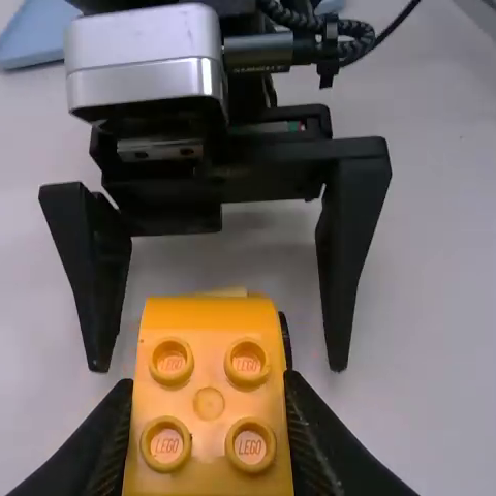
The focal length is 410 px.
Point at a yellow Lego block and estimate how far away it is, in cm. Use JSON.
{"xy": [208, 436], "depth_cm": 8.0}
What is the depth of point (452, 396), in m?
0.17
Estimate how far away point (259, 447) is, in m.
0.08
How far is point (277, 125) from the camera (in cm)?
15.6
